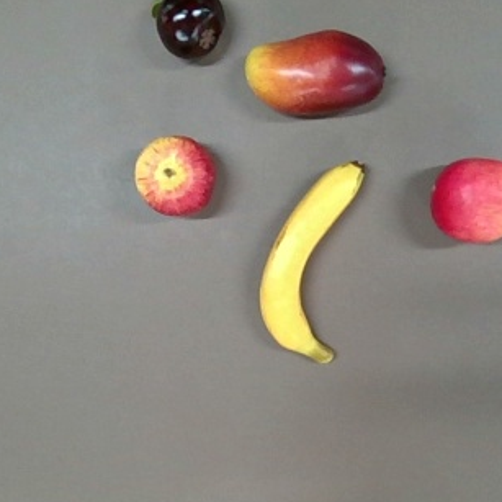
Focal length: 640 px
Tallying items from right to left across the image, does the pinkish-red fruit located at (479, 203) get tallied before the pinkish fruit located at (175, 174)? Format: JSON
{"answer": "yes"}
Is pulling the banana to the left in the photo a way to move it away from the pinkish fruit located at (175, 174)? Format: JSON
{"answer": "no"}
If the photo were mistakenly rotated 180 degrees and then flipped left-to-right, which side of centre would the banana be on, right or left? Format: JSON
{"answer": "right"}
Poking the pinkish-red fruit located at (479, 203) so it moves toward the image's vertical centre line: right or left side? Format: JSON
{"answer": "right"}
